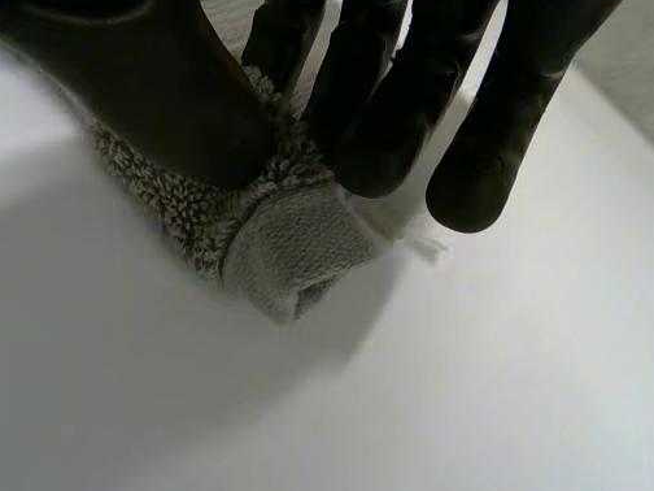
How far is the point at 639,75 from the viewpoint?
53.9 centimetres

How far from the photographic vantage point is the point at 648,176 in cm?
46.3

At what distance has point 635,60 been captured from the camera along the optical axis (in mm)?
535

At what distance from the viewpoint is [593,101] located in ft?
1.67

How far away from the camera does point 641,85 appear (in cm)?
54.1

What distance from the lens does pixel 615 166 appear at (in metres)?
0.41

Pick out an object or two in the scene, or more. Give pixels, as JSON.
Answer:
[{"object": "towel", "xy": [286, 252]}, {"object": "bench", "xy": [414, 447]}]

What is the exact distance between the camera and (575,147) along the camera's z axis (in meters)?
0.38
